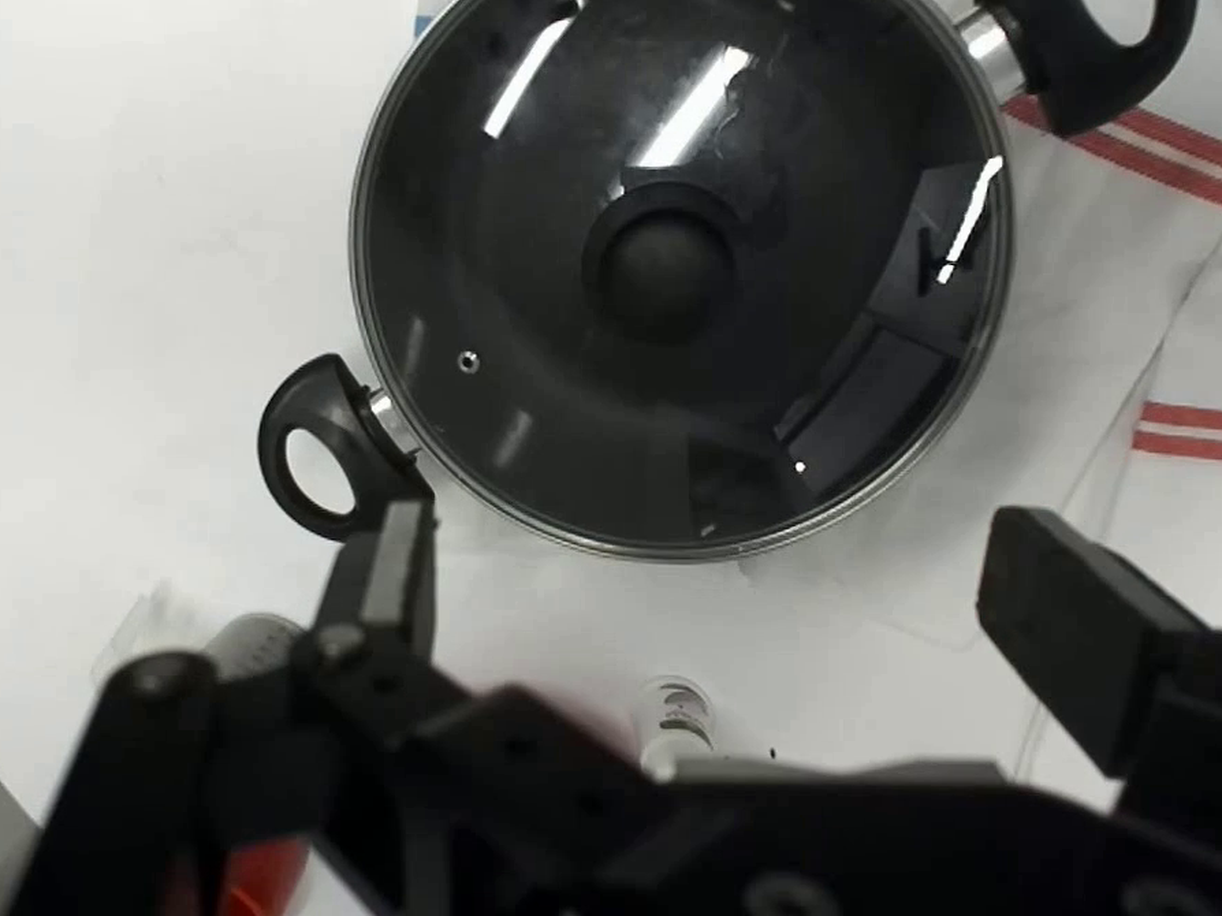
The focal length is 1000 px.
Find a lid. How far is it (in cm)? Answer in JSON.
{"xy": [682, 230], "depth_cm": 33.3}
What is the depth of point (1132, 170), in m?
0.454
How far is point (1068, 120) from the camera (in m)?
0.362
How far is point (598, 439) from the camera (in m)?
0.468
